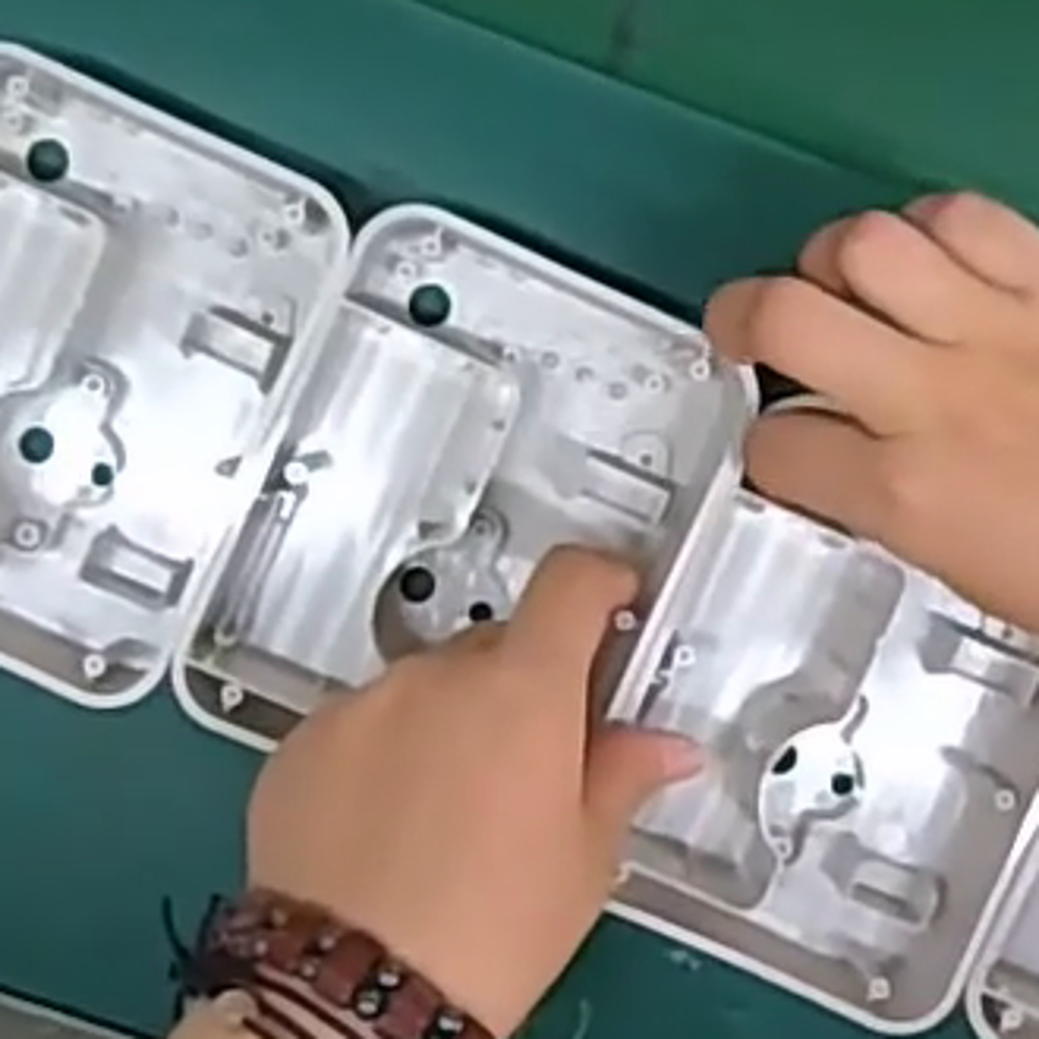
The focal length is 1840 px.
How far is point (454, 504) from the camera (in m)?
0.41
